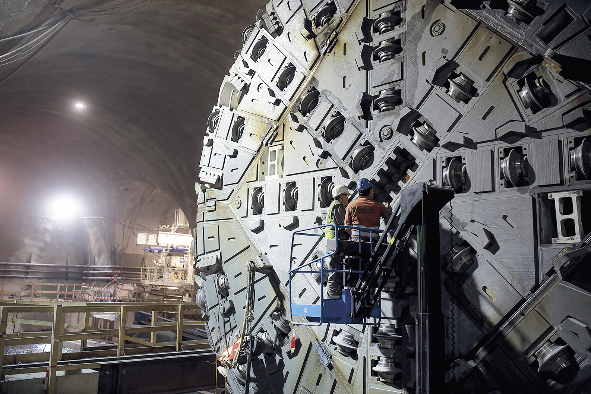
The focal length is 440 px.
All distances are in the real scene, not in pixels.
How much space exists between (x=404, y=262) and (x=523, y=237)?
141 centimetres

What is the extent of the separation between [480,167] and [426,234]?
125cm

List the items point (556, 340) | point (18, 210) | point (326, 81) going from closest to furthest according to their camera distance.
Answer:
point (556, 340), point (326, 81), point (18, 210)

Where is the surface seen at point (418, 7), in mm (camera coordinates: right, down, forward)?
(1605, -2479, 5773)

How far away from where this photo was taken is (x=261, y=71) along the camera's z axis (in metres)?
8.27

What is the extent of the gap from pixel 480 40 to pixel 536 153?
1.50m

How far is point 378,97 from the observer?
20.2 feet

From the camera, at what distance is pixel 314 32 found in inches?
286

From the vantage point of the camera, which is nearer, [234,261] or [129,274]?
[234,261]

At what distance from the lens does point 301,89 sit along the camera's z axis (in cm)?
745

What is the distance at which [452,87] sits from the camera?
532cm

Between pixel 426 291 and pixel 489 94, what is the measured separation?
2405 millimetres

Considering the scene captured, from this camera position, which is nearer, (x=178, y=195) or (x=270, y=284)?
(x=270, y=284)

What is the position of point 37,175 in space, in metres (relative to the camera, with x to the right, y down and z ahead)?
(-13.68, -1.14, 23.38)

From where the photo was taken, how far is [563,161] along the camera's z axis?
441 centimetres

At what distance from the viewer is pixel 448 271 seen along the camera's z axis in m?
5.12

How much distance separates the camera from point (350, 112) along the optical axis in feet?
21.5

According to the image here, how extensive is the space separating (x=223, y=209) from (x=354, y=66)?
3950 mm

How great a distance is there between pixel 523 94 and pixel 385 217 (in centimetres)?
208

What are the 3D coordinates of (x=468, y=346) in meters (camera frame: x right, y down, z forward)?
(1.89, 1.63, 4.82)

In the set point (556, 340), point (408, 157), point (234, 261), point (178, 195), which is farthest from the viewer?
point (178, 195)

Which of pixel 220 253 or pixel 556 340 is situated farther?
pixel 220 253

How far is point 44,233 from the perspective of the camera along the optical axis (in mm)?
23641
